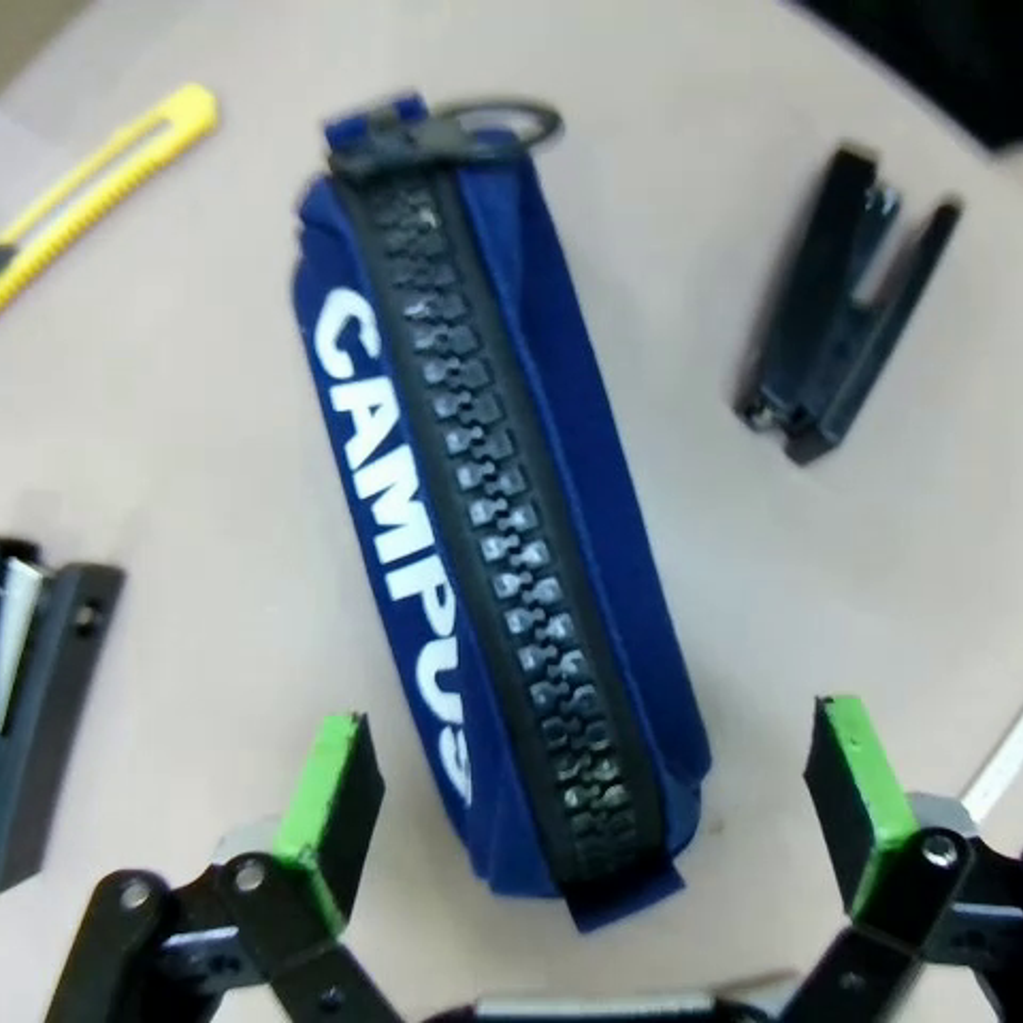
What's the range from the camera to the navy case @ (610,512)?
22.0 cm.
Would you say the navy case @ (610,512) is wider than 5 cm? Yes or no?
Yes.
